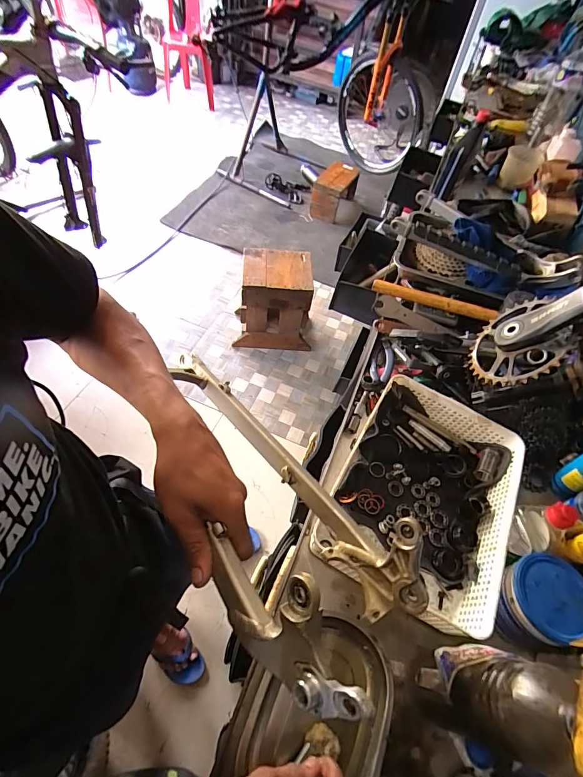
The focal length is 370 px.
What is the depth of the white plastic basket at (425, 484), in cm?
58.3
